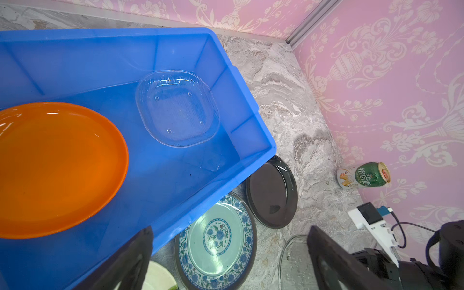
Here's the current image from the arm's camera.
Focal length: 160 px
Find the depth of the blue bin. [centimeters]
21.5 cm.

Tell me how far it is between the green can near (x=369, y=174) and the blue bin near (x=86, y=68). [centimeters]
63.7 cm.

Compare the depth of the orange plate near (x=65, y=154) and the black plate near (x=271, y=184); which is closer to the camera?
The orange plate.

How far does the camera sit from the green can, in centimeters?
44.0 cm.

